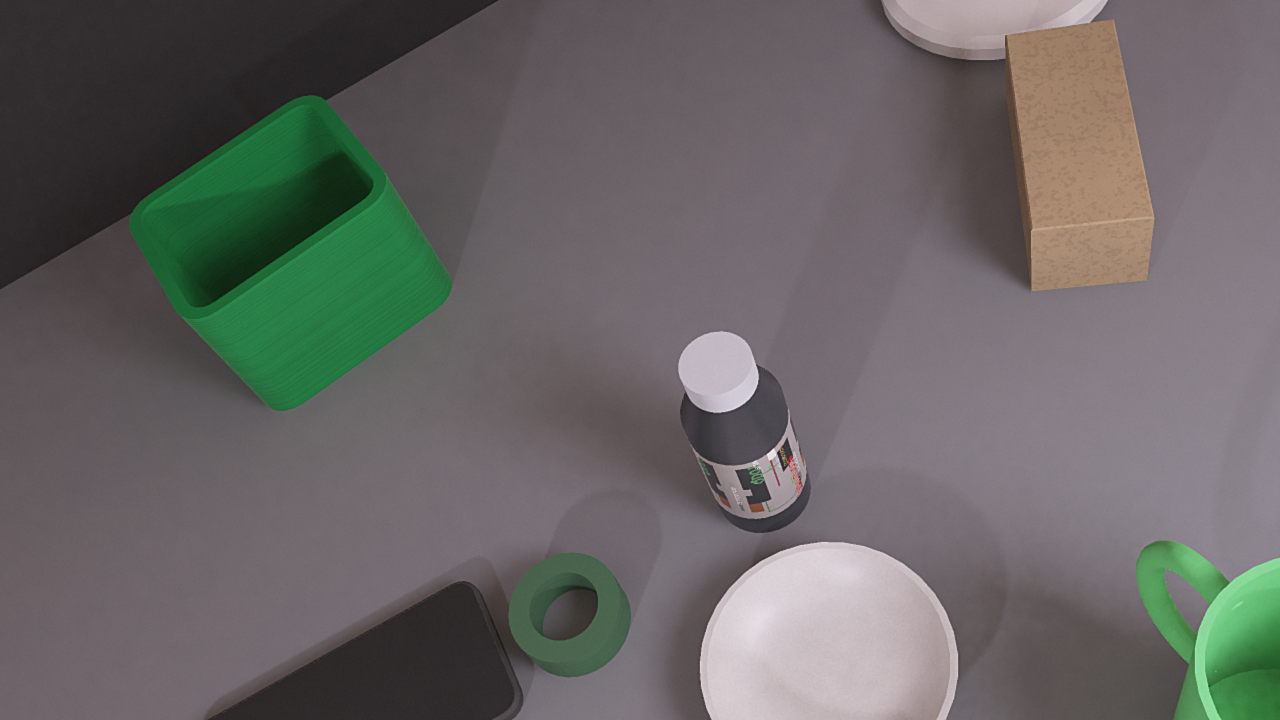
hey which is further back, the bottle seen at 742,434 or the mug seen at 1228,630
Answer in a sentence.
Of the bottle seen at 742,434 and the mug seen at 1228,630, the one farther from the camera is the bottle.

distance camera the box seen at 1077,158
Roughly is fine. Answer in a sentence.
The z-distance from the camera to the box seen at 1077,158 is 0.58 metres.

Give me the direct distance from the box seen at 1077,158 to the bottle seen at 742,434. Roughly is fine. Answer in a sentence.
From the box seen at 1077,158 to the bottle seen at 742,434 it is 0.22 metres.

What depth would a depth sensor at the camera report for the surface at 441,293? Roughly is fine. Answer in a sentence.
The distance from the camera to the surface at 441,293 is 0.69 metres.

